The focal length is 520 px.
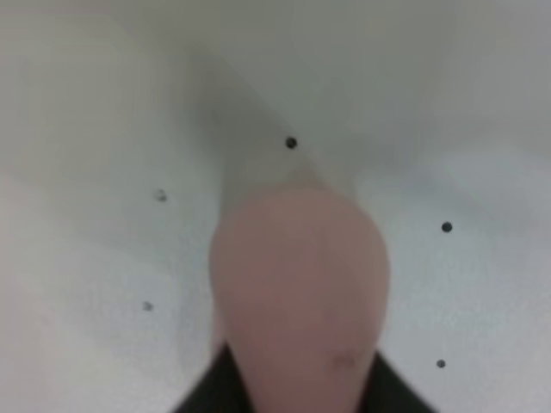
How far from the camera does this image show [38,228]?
0.124 metres

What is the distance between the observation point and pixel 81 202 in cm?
12.1

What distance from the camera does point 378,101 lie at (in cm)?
10.8

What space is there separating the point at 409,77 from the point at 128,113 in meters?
0.059

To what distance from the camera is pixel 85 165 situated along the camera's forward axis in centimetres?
11.7

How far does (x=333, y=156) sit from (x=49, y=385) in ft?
0.328

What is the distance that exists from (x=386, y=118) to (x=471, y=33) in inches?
0.88

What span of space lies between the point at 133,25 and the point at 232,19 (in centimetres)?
2.0

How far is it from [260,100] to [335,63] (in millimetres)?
17

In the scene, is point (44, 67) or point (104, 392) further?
point (104, 392)

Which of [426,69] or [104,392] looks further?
[104,392]

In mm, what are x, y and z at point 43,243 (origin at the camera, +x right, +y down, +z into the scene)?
(-55, 8, 125)

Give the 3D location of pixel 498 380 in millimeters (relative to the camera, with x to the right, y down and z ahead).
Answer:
(57, 44, 134)

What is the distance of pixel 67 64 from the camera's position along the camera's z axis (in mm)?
108

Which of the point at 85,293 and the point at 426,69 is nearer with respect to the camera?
the point at 426,69

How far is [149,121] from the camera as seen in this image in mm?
112

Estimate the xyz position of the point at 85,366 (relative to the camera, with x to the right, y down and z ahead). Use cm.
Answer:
(-5.0, 4.2, 14.0)

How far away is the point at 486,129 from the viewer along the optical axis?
109mm

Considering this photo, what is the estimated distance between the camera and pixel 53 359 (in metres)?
0.139

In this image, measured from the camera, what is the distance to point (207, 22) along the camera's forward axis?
0.104m
